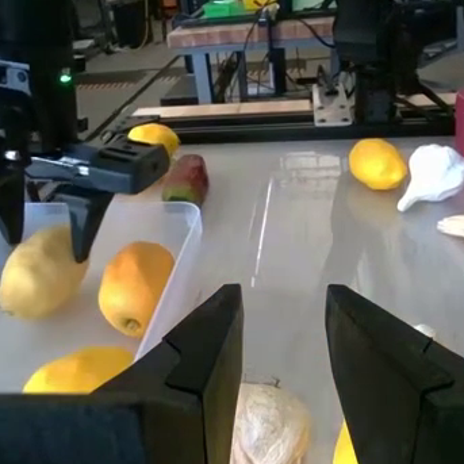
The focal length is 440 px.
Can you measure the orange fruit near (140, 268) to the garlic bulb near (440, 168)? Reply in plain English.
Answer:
28.7 cm or so.
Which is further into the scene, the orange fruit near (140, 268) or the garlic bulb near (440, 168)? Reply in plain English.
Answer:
That would be the garlic bulb.
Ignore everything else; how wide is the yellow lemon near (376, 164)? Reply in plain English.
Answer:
I'd estimate 5.6 cm.
